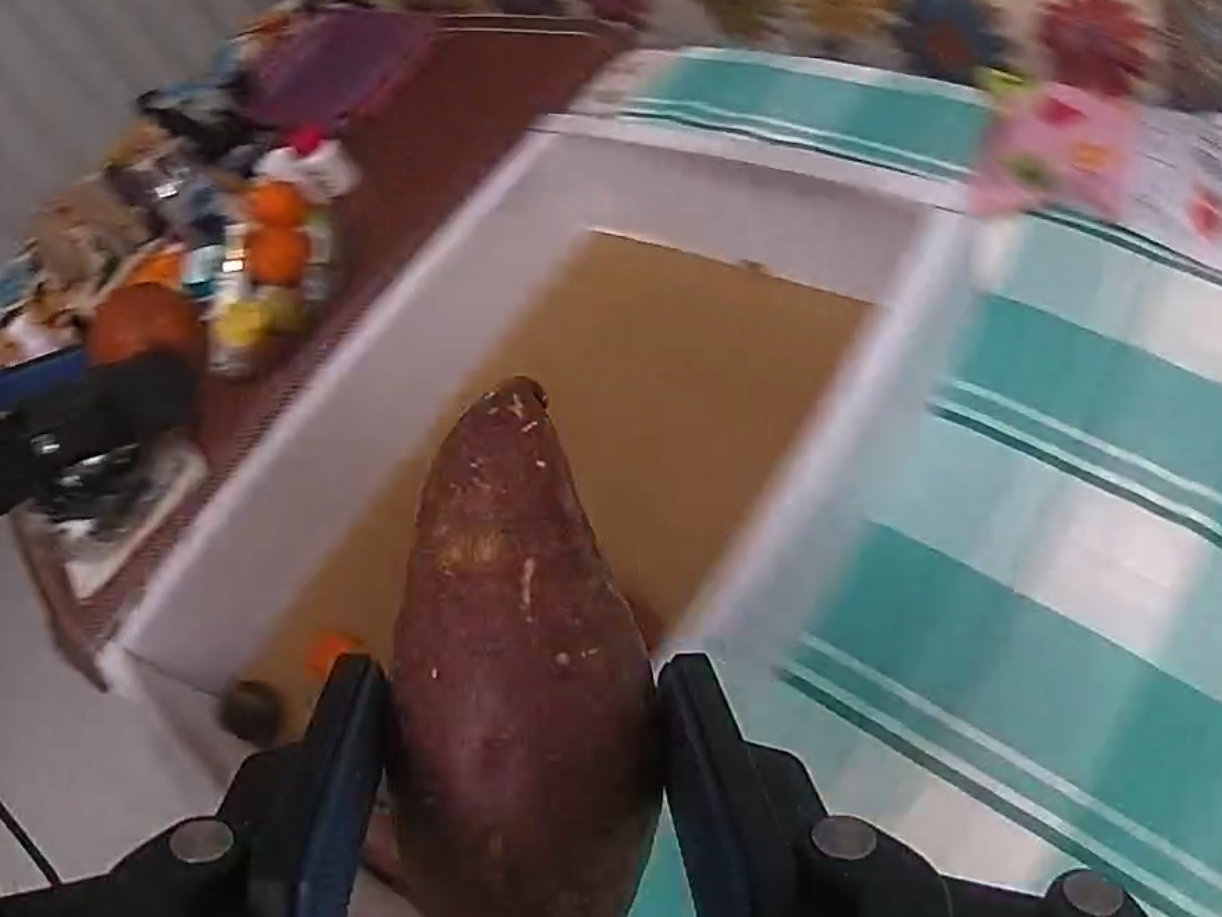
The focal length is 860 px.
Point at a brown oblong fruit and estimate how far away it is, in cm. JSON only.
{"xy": [522, 753], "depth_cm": 10.0}
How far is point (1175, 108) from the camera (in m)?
0.62
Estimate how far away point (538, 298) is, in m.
0.63
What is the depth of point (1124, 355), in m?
0.40
